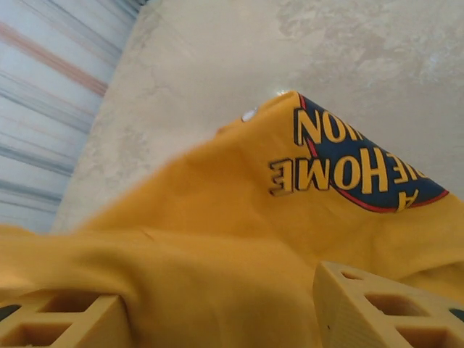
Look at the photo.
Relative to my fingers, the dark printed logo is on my right.
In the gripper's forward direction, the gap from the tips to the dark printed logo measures 10.3 centimetres.
